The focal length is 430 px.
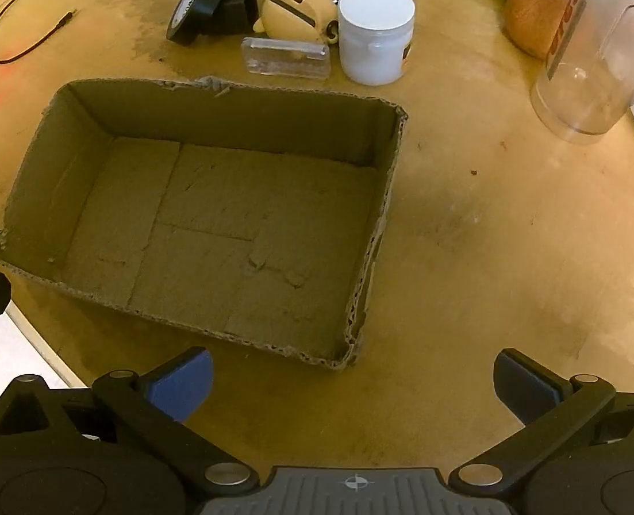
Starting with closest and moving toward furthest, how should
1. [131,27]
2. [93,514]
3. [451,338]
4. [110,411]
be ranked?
[93,514]
[110,411]
[451,338]
[131,27]

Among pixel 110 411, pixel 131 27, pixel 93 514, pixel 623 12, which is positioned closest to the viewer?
pixel 93 514

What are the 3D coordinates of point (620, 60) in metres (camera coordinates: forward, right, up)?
(0.189, 0.178, 0.118)

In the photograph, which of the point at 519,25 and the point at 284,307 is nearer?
the point at 284,307

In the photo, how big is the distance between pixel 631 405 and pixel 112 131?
347 mm

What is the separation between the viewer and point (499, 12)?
0.325 metres

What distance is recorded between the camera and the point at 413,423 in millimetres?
235

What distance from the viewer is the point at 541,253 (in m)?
0.257

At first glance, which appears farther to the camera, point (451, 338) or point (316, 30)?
point (316, 30)

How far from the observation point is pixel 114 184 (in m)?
0.294

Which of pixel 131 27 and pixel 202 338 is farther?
pixel 131 27

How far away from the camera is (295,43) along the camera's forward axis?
285mm

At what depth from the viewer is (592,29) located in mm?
188

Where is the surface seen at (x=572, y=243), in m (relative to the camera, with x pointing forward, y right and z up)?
(0.257, 0.173, 0.009)

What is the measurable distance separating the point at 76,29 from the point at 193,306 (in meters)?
0.353

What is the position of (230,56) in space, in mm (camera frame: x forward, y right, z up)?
(328, -76, 167)

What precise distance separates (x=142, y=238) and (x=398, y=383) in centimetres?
19.2

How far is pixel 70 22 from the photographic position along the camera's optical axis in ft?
1.232

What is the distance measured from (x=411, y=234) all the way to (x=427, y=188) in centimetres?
3.5

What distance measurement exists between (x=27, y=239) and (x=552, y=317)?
1.139 feet

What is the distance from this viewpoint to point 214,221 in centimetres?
27.7

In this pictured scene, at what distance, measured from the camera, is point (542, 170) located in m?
0.274

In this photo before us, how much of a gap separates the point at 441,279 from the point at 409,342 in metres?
0.044
